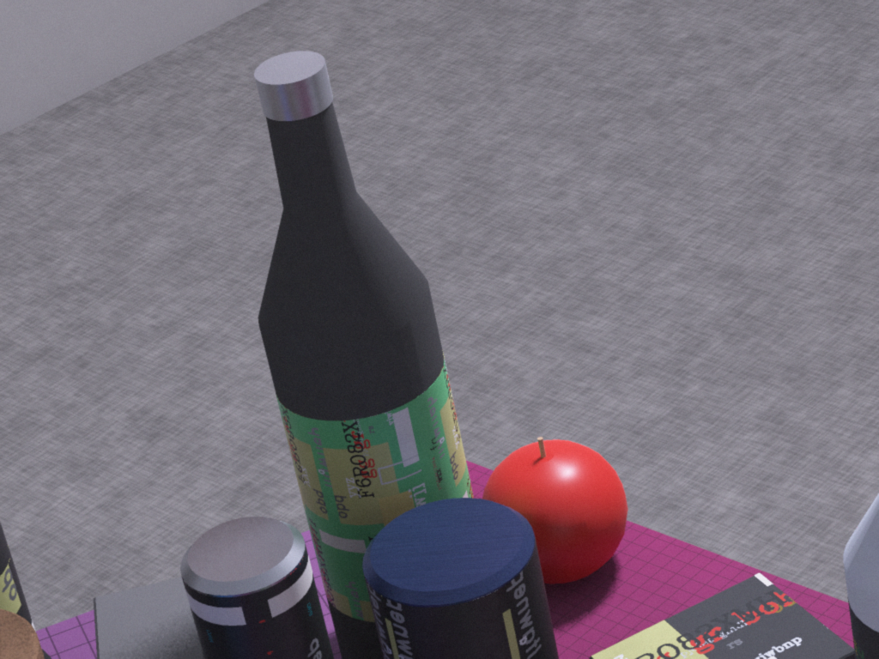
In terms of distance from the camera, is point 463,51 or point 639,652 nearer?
point 639,652

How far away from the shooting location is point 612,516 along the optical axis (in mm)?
1281

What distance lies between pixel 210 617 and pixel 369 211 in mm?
185

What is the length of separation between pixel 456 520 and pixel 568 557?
117 millimetres

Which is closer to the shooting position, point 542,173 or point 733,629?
point 733,629

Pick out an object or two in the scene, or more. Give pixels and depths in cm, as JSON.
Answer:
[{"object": "bottle", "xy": [348, 351], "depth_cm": 116.3}]

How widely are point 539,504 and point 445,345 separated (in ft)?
6.31

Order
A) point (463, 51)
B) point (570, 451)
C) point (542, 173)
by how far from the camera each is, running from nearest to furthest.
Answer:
point (570, 451) → point (542, 173) → point (463, 51)

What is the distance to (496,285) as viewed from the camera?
329.1 cm

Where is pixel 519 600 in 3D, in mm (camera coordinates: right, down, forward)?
(33, 113, 1146)

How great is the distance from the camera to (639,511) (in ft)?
9.33

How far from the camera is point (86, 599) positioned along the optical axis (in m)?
2.89

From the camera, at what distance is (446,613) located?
1.13 meters

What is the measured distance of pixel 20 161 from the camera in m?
3.81

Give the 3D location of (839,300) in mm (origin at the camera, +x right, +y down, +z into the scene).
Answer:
(454, -33, 3123)

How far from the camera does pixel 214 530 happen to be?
115.7cm

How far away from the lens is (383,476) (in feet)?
3.93

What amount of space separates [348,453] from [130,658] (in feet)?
0.48
